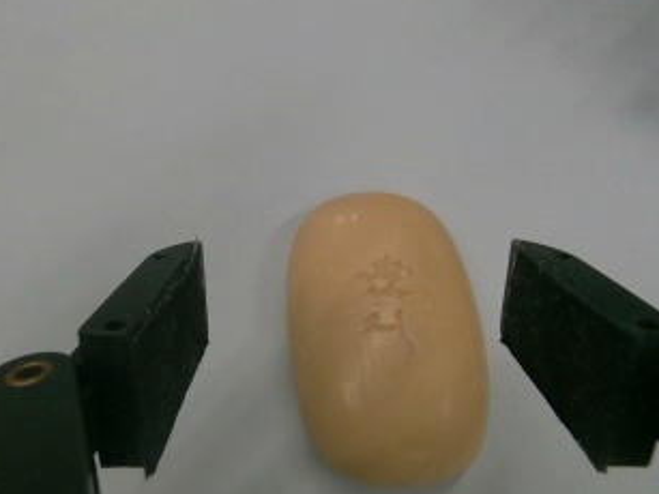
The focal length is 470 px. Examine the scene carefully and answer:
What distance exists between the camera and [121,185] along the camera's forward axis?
18.1cm

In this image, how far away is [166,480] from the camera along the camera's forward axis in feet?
0.437

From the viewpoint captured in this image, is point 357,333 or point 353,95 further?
point 353,95

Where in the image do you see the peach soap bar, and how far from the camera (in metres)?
(385,336), 0.133 metres

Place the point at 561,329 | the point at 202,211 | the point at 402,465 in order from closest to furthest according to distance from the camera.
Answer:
the point at 561,329, the point at 402,465, the point at 202,211

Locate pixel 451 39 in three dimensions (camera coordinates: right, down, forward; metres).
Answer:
(0.061, -0.103, 0.234)

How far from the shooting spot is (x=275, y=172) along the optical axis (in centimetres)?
18.9

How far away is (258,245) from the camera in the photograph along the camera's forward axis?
172 millimetres

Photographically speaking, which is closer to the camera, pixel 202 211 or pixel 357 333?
pixel 357 333

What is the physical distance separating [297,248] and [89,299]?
0.247 feet

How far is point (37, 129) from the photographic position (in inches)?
7.60

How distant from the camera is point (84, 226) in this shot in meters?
0.172

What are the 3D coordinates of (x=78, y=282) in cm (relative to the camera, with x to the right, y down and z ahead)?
(-8.9, 1.3, 16.1)

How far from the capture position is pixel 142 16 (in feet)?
0.760

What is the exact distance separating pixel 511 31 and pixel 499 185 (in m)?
0.100

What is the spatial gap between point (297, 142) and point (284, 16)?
0.084 m

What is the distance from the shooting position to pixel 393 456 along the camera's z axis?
0.123m

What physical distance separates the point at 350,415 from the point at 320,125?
0.125 m
